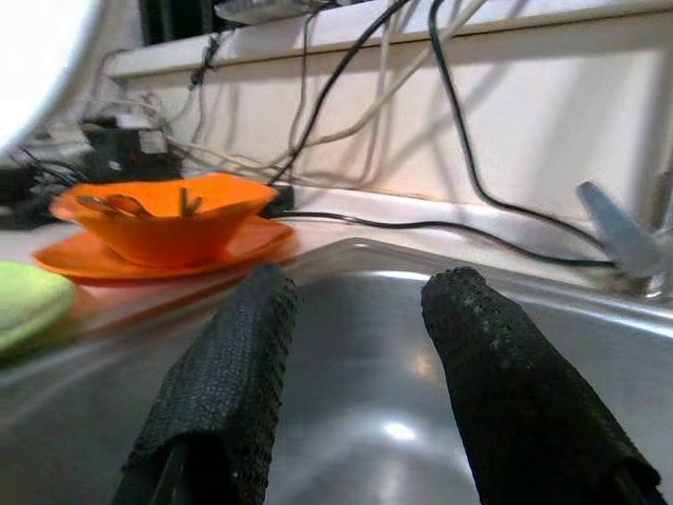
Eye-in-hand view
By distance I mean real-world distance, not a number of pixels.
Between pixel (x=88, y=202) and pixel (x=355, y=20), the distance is 0.315 m.
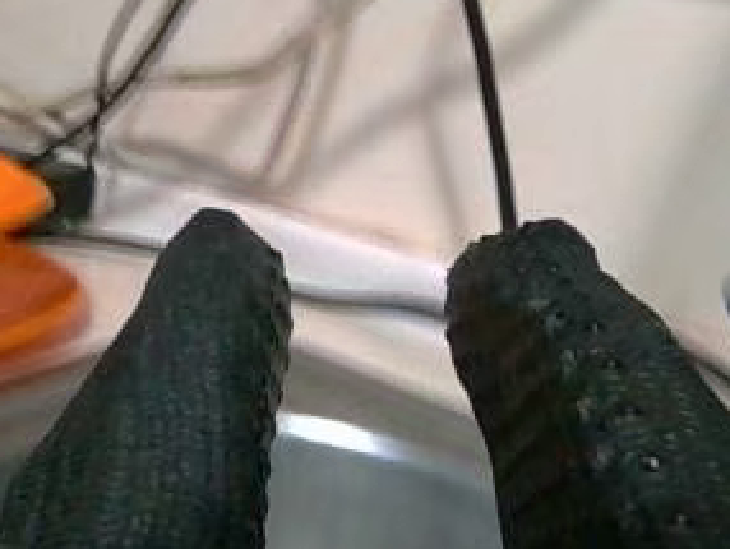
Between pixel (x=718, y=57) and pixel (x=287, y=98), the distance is 0.210 m.
